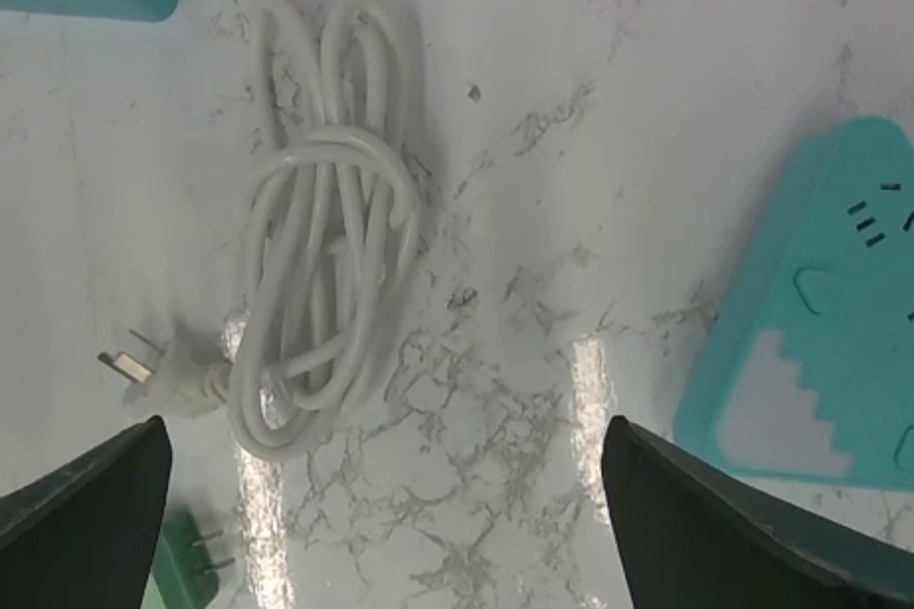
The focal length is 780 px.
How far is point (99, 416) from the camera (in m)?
0.34
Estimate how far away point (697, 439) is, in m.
0.27
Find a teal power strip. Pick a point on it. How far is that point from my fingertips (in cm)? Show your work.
Where the fingertips would meet: at (382, 442), depth ≈ 14.9 cm
Teal power strip: at (863, 362), depth ≈ 26.0 cm
Forward = object depth - fingertip depth = 26.0 - 14.9 = 11.1 cm
Right of the fingertips ≈ 16.2 cm
Down from the fingertips ≈ -1.1 cm
Distance = √(forward² + right² + down²) = √(11.1² + 16.2² + (-1.1)²) = 19.7 cm
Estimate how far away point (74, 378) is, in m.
0.34
